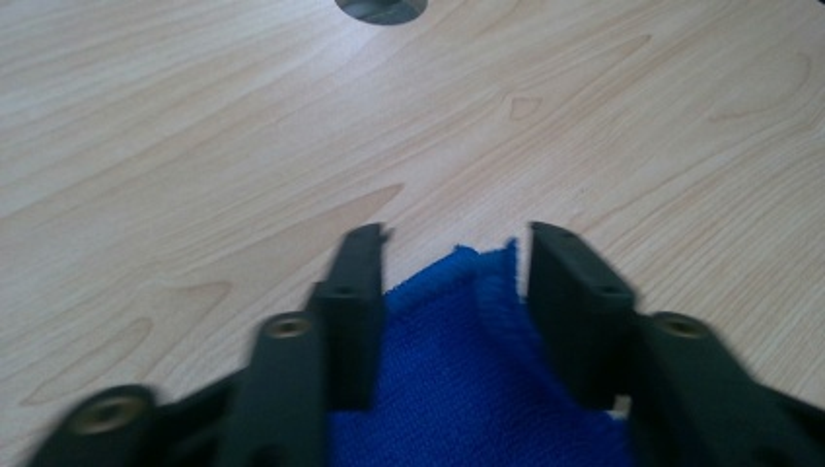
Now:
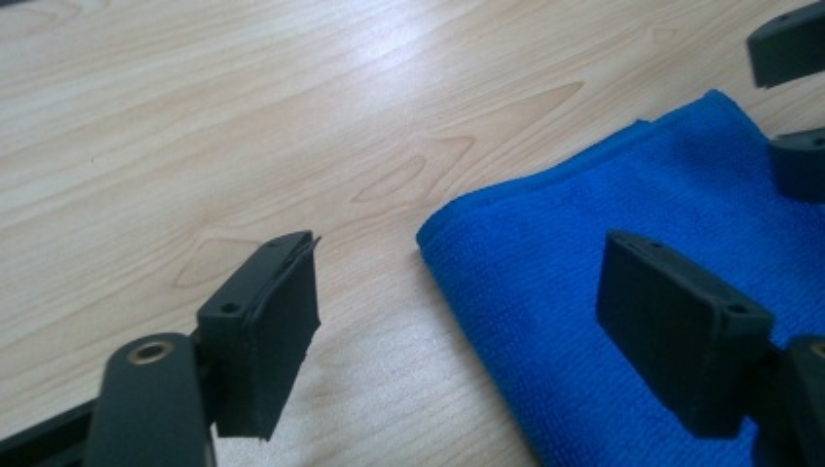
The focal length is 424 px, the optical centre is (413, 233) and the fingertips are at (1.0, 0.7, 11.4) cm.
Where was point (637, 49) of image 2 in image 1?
[486, 129]
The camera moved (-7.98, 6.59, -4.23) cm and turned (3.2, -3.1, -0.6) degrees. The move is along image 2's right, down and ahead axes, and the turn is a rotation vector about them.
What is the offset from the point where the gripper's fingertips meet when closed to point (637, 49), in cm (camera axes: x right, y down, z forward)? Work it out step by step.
Same point in image 1: (486, 129)
Lens distortion: small
With the camera's turn undone = (486, 129) rotated by (-3.2, 3.1, 0.6) degrees = (510, 154)
Parallax in x = 510 - 637 = -127 px
Pixels from centre = 510 - 413 = 97 px
Depth = (focal length × move right - pixels from centre × move ahead) / parallax = (424 × (-7.98) - 97 × (-4.23)) / (-127) = (-3383.52 - (-410.31)) / (-127) = -2973.21 / (-127) = 23.4 cm
Right of the camera ≈ 12.5 cm
Down from the camera ≈ -10.3 cm
From the fingertips = (right, down, depth) - fingertips = (12.5, -10.3, 23.4) - (1.0, 0.7, 11.4) = (11.5, -11.0, 12.0) cm
Would the fingertips close on that exact spot? no
